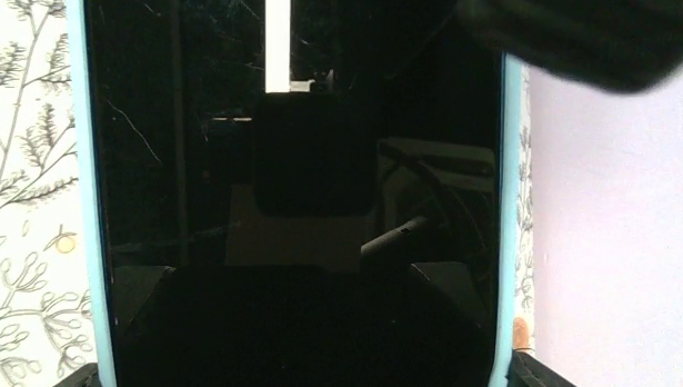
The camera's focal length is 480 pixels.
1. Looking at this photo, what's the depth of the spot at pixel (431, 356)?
8.6 centimetres
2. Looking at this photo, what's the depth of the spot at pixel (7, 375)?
16.3 centimetres
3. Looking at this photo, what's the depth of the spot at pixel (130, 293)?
7.8 centimetres
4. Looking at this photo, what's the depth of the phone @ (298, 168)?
8.2 centimetres
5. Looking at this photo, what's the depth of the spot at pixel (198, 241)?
8.0 centimetres
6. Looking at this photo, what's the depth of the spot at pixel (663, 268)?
39.6 centimetres
